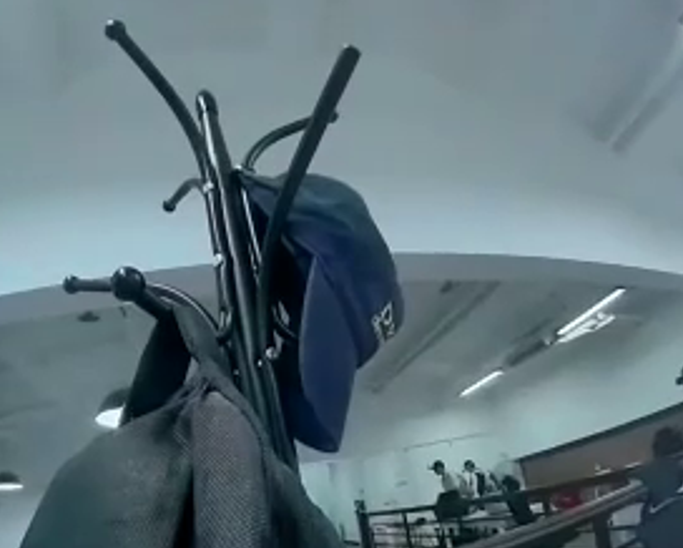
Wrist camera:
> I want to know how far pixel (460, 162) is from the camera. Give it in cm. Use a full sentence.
From where the picture was taken, pixel (460, 162) is about 231.8 cm away.
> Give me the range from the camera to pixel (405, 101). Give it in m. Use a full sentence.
The depth of pixel (405, 101) is 2.528 m.
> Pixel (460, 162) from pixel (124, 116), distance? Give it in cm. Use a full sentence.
Measured point to point, pixel (460, 162) and pixel (124, 116) are 184.2 cm apart.
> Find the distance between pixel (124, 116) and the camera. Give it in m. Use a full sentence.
In this image, the depth of pixel (124, 116) is roughly 1.860 m.
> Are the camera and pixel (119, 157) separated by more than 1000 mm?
yes
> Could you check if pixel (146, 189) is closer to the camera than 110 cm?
no
